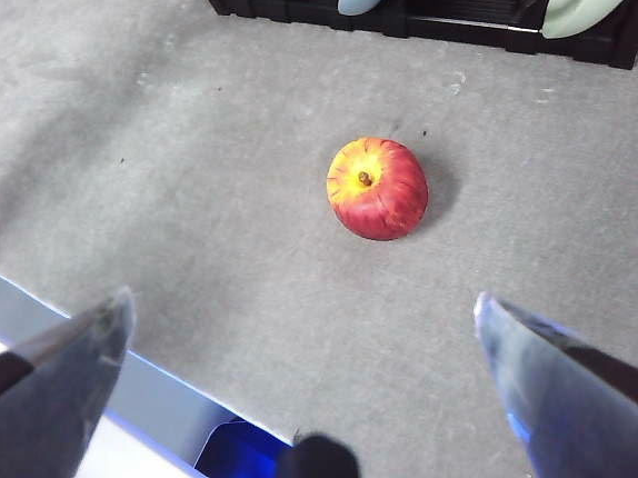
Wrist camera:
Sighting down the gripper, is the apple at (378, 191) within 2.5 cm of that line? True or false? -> False.
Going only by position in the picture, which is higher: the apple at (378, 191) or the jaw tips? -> The apple at (378, 191).
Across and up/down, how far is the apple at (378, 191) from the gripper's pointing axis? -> 0.046 m right, 0.036 m down.
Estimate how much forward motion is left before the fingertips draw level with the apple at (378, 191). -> Roughly 0.197 m.
